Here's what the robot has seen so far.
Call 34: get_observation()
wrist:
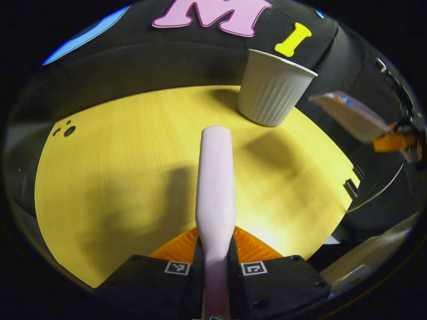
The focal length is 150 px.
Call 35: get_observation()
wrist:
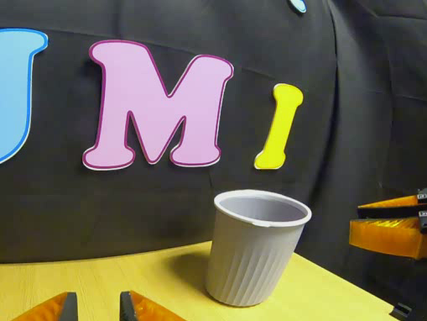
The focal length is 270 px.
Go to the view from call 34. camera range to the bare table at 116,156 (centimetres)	26.8
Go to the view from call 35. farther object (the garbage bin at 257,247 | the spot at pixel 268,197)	spot at pixel 268,197
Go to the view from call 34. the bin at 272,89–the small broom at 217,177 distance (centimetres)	31.1
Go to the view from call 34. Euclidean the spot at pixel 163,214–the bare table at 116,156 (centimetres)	18.3
